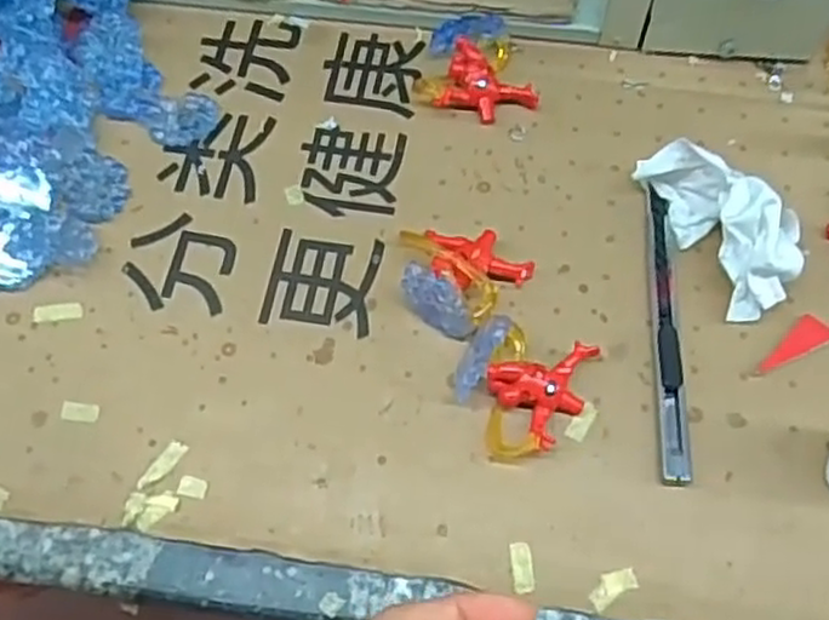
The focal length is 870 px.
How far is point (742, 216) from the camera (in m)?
0.35
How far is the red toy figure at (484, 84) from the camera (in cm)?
42.4
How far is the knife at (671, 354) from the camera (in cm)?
37.4
